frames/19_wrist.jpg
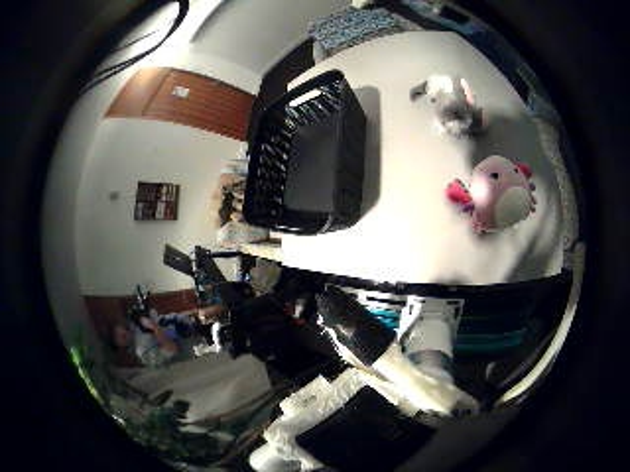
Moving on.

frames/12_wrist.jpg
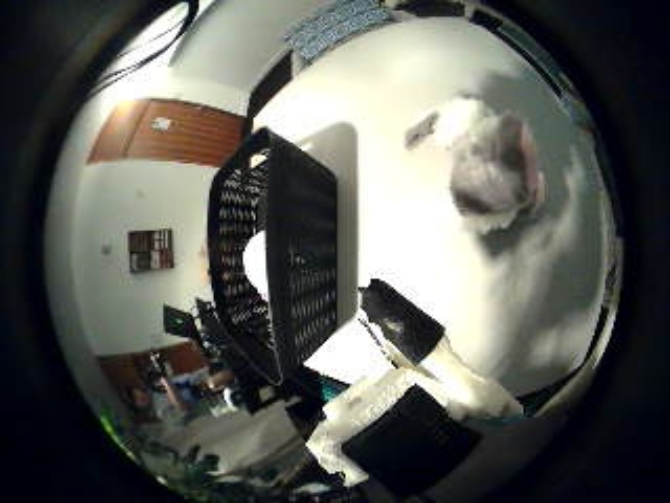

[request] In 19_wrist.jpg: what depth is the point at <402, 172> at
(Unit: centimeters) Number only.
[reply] 26.3
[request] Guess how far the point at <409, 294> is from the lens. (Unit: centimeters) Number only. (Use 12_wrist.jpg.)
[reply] 19.9
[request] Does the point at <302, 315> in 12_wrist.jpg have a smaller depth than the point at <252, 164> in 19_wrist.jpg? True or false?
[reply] true
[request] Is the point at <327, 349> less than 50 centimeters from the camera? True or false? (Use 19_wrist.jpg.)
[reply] false
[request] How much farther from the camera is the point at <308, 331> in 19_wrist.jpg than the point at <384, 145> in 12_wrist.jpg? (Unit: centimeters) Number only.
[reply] 110.5
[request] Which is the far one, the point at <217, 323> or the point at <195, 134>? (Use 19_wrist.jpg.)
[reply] point at <195, 134>
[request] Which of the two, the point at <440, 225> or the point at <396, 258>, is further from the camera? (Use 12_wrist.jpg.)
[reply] point at <396, 258>
